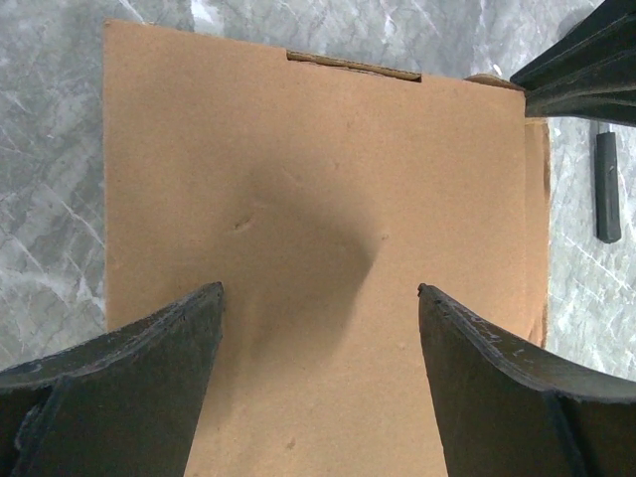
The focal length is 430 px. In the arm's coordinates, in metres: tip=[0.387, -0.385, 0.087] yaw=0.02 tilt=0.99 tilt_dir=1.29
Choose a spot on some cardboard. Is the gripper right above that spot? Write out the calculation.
Cardboard: at (325, 181)
Going straight down, the gripper lands at: (304, 288)
Offset right in the image ≈ 0.007 m
Offset up in the image ≈ 0.041 m
Image right, in the arm's axes = (cos(yaw), sin(yaw)) = (cos(0.02), sin(0.02)) = (1.000, 0.020)
Image up, in the arm's axes = (-sin(yaw), cos(yaw)) = (-0.020, 1.000)
Move = offset right × image right + offset up × image up = 0.007 × (1.000, 0.020) + 0.041 × (-0.020, 1.000) = (0.006, 0.041) m
Goal = tip + move = (0.387, -0.385) + (0.006, 0.041) = (0.393, -0.344) m
Distance to move = √(0.006² + 0.041²) = 0.041 m
Lined up (within 0.02 m)? 0.041 ≥ 0.02, so no
